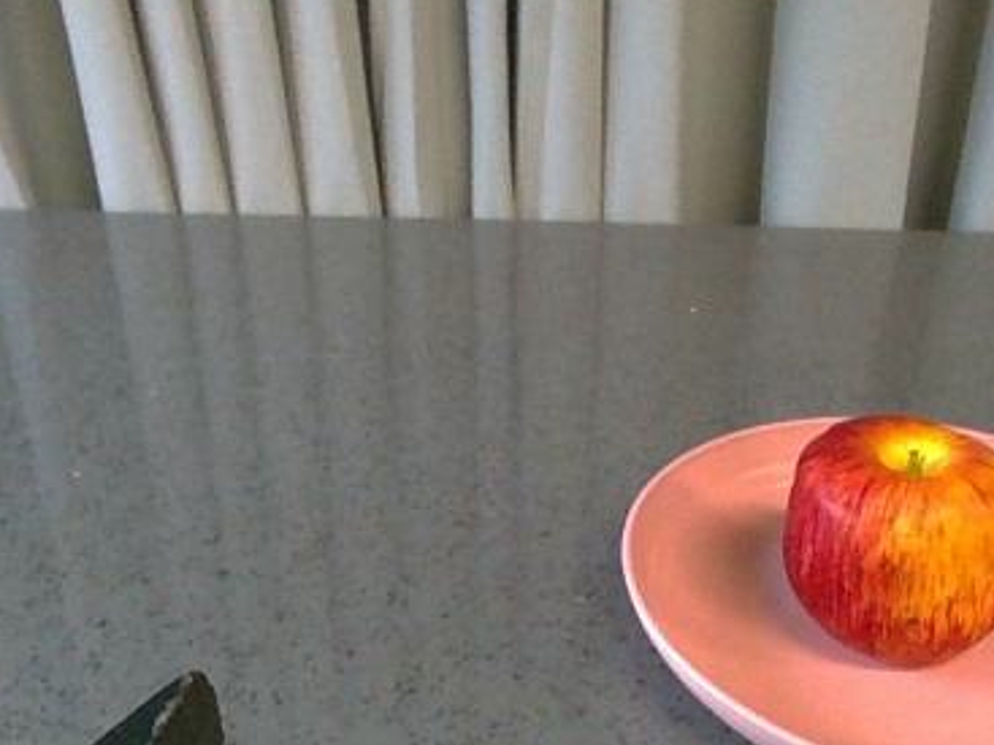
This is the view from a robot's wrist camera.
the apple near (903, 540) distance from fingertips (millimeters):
213
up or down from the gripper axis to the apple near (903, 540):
down
